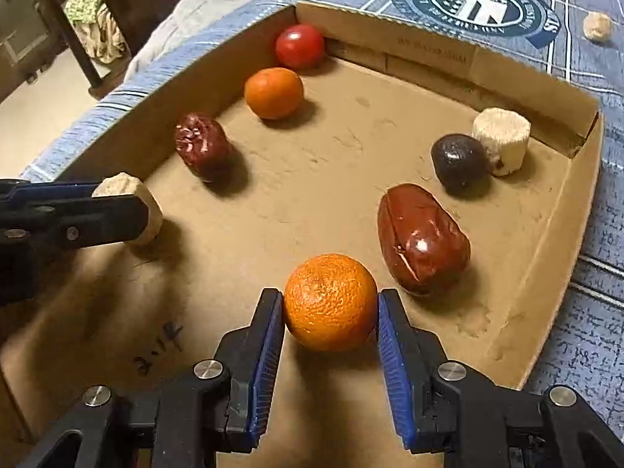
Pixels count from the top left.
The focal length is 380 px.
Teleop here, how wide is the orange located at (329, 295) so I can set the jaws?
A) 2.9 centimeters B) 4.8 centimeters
A

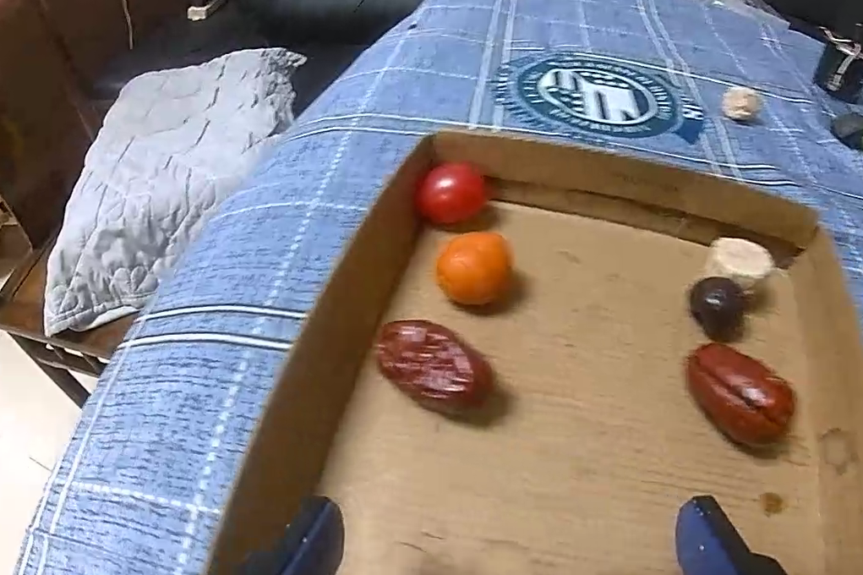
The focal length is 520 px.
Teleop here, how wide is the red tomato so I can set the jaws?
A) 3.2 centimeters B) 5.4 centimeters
A

